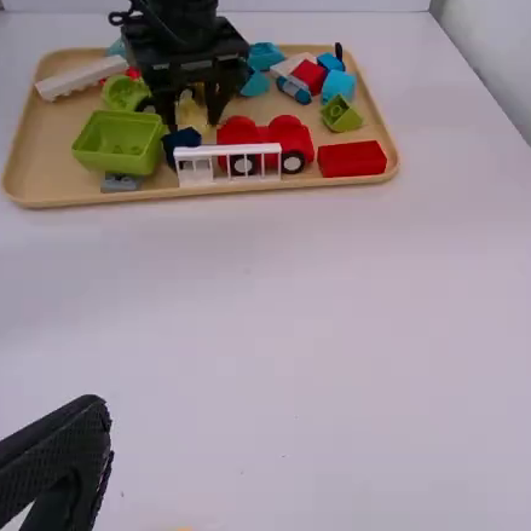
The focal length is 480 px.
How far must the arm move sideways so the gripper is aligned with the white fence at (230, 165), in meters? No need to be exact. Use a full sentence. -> To be in line with the white fence at (230, 165), the fingertips should slide 0.10 m left.
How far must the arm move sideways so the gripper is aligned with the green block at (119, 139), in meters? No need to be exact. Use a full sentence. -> To be in line with the green block at (119, 139), the fingertips should slide 0.21 m left.
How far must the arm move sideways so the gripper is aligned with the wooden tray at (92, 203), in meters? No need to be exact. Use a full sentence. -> To be in line with the wooden tray at (92, 203), the fingertips should slide 0.22 m left.
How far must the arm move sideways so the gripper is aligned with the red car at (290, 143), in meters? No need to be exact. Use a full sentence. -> To be in line with the red car at (290, 143), the fingertips should slide 0.04 m left.
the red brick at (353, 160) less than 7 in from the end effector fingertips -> Nope
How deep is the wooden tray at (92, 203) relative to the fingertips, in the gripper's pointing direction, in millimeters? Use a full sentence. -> The approach-axis offset between the TCP and the wooden tray at (92, 203) is 333 mm.
